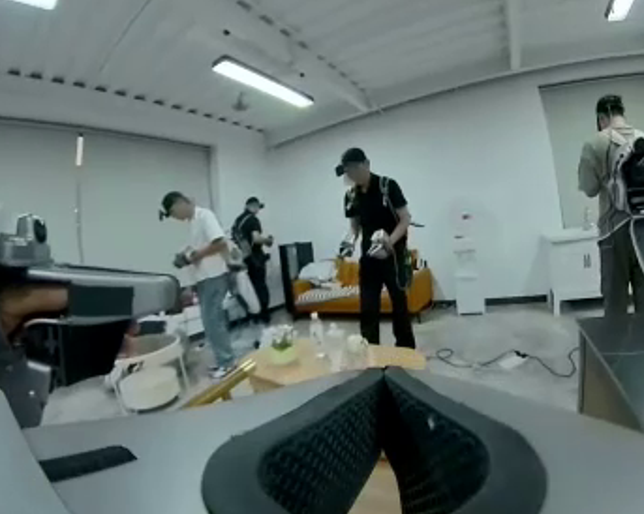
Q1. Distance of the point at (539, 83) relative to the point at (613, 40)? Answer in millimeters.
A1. 1003

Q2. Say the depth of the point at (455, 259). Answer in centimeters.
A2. 280.7

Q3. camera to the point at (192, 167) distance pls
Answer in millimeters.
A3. 3724

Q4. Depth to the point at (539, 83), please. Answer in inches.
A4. 86.1

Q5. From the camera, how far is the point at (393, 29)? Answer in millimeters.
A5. 2021

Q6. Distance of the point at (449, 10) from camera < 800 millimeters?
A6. no

